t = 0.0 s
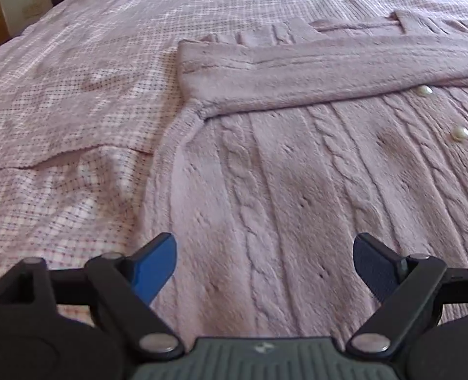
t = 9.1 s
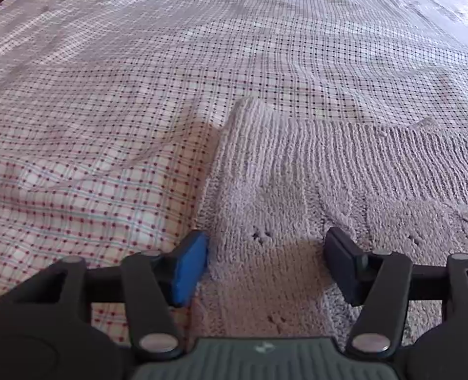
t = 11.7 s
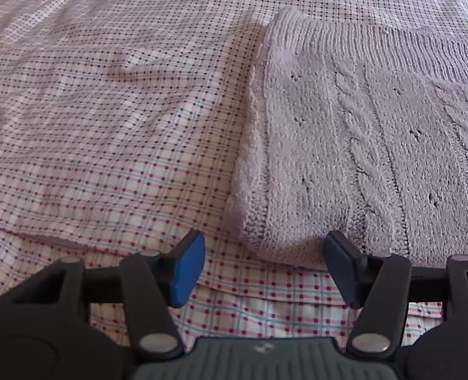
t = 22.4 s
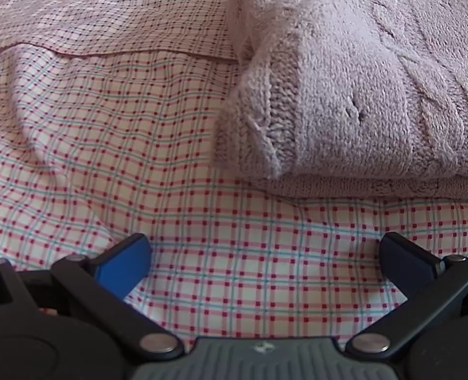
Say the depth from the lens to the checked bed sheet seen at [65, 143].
6.5in

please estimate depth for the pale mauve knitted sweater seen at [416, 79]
4.4in

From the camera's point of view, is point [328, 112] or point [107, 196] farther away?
Point [107, 196]

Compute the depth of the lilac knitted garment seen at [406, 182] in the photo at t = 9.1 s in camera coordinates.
7.7in

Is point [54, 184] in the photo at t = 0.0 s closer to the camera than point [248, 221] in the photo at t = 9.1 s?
No

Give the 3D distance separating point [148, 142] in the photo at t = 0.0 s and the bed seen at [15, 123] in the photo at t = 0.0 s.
8.3in

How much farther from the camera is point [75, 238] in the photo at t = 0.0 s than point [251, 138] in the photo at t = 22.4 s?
4.3in

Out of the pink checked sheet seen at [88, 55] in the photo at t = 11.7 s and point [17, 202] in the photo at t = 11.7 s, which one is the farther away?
The pink checked sheet seen at [88, 55] in the photo at t = 11.7 s

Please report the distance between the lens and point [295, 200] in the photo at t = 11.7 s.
6.9in

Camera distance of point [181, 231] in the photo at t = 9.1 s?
6.9in

